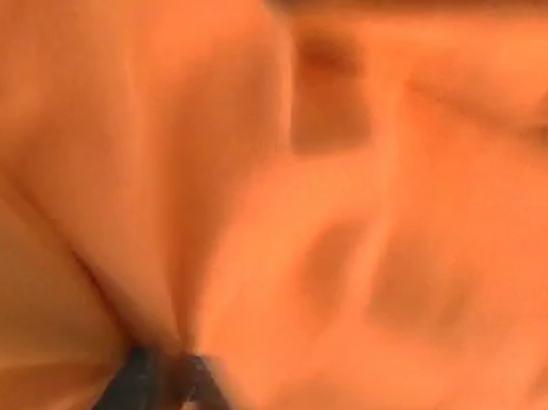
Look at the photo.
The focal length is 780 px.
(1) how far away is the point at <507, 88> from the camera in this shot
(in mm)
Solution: 201 mm
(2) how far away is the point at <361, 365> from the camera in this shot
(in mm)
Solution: 198 mm
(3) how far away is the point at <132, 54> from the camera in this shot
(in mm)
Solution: 139 mm
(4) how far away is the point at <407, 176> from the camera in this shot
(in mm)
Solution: 195 mm
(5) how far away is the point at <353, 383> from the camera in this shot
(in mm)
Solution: 199 mm
